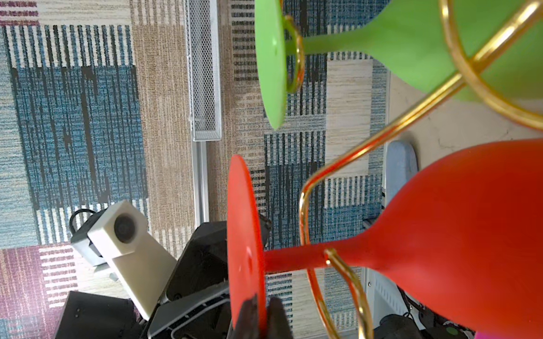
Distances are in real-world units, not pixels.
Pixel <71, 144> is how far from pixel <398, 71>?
24.7 inches
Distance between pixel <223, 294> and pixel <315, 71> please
21.8 inches
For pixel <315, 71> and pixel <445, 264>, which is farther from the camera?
pixel <315, 71>
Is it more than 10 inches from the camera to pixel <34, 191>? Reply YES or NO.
YES
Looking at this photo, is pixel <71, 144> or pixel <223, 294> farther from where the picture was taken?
pixel <71, 144>
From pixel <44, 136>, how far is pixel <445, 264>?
26.9 inches
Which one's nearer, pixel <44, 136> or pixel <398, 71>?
pixel <398, 71>
